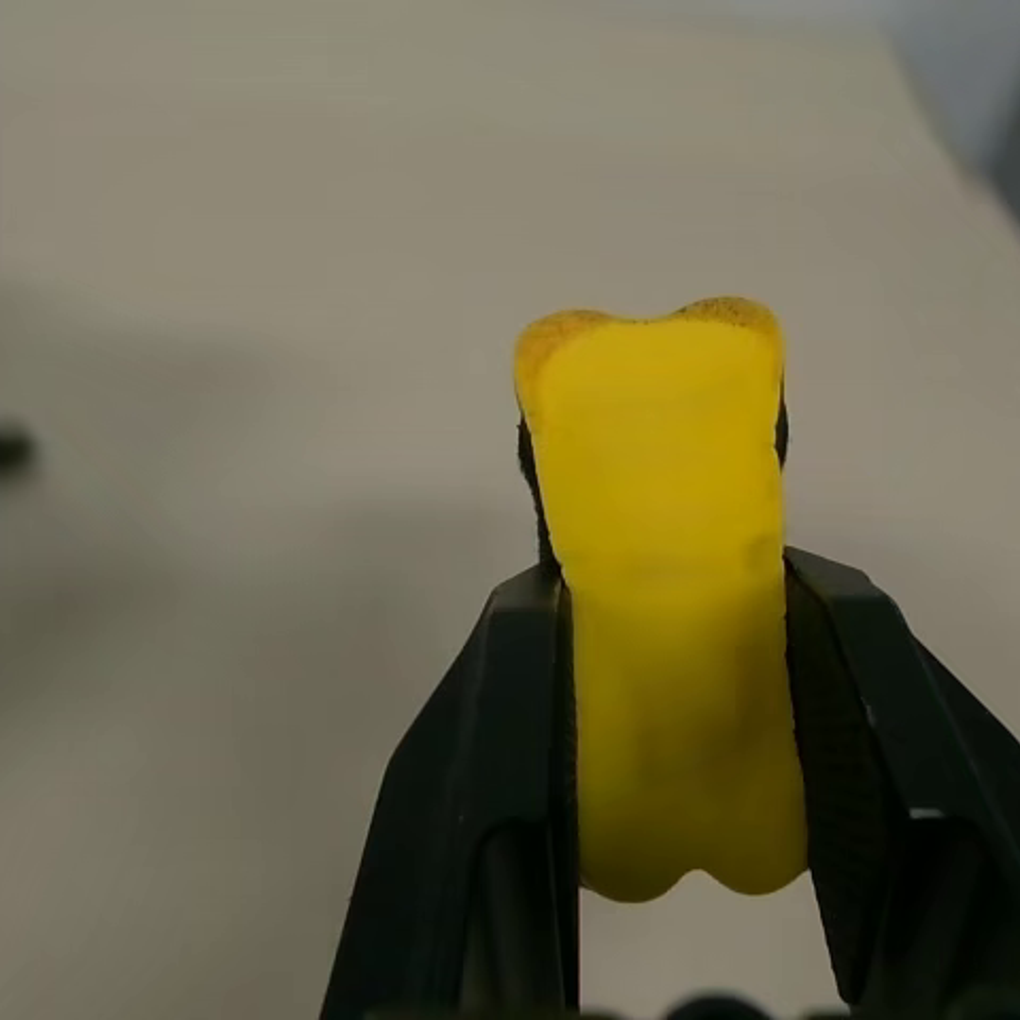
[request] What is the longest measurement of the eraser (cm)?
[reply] 6.0 cm
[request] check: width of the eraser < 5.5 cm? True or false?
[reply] True
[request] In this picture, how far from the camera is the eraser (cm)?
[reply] 8.6 cm
